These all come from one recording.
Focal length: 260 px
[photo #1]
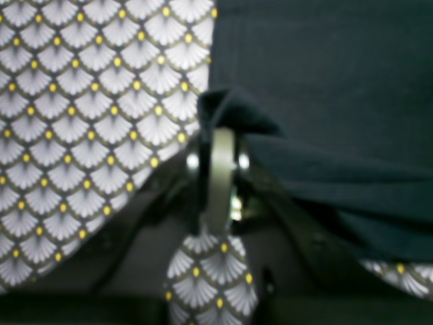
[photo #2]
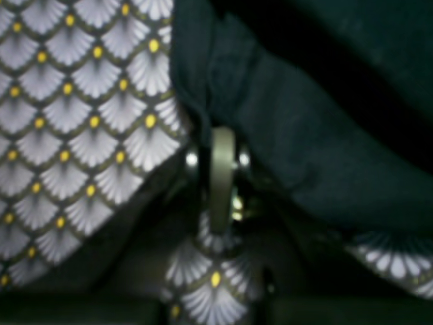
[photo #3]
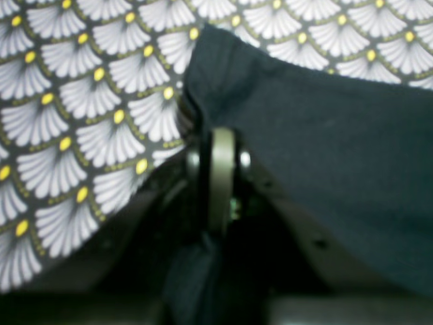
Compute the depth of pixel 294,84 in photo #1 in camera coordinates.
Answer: 18.8 cm.
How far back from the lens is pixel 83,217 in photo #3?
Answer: 11.0 cm.
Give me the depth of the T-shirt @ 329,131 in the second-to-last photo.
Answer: 11.7 cm.
